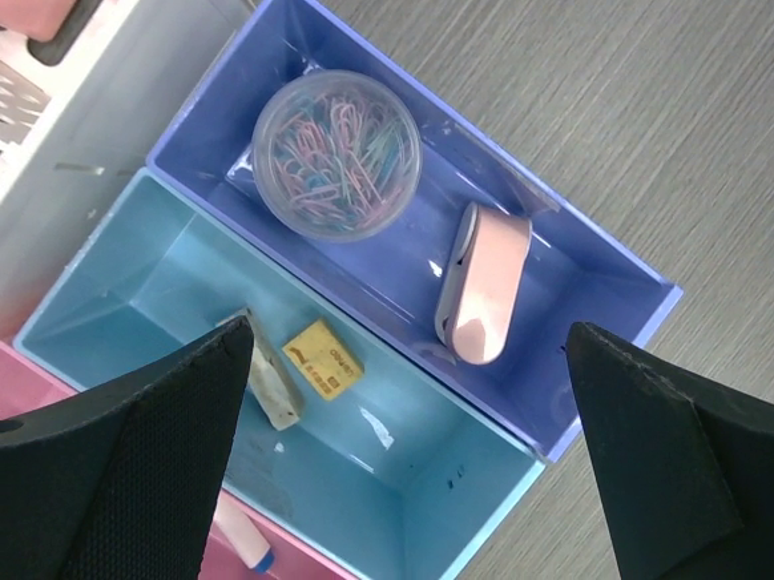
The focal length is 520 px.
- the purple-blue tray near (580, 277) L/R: right
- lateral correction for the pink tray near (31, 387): left
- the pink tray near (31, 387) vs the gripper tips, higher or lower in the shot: lower
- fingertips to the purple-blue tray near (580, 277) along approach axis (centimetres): 6.9
